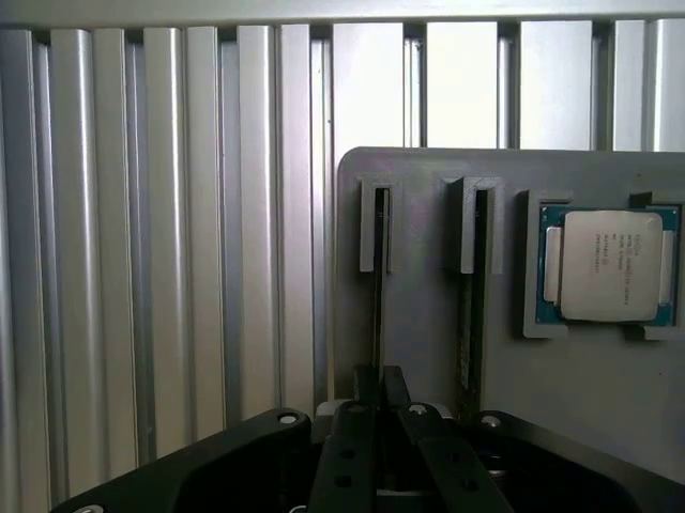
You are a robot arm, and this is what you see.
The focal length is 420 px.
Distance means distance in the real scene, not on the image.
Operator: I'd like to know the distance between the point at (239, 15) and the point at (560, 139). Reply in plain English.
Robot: roughly 14.7 centimetres
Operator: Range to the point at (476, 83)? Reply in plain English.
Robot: The camera is 17.7 centimetres from the point at (476, 83).
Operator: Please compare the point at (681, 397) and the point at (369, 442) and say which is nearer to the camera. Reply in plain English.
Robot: The point at (369, 442) is closer.
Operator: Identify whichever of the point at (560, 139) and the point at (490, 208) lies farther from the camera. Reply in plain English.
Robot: The point at (560, 139) is further away.
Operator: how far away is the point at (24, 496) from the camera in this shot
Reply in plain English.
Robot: 18.7 centimetres or so.
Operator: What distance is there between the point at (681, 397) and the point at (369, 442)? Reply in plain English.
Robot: The distance is about 15.9 centimetres.
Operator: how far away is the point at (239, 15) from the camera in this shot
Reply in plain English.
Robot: I'd say 17.8 centimetres.
